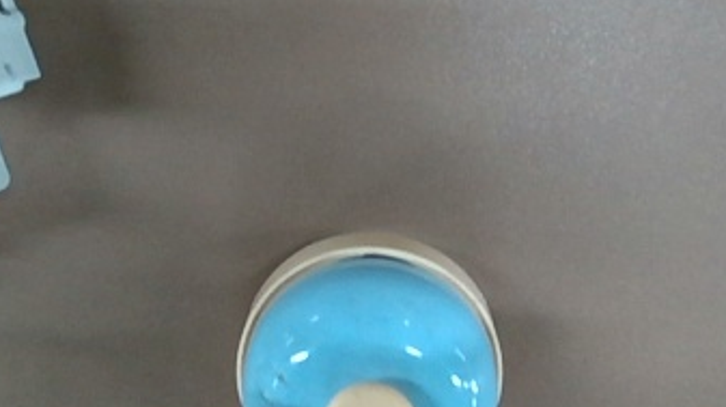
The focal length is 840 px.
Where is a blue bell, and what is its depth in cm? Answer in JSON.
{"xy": [367, 401], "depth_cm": 17.1}
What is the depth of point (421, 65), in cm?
19.8
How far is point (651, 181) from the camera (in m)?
0.202
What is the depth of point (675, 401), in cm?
21.1
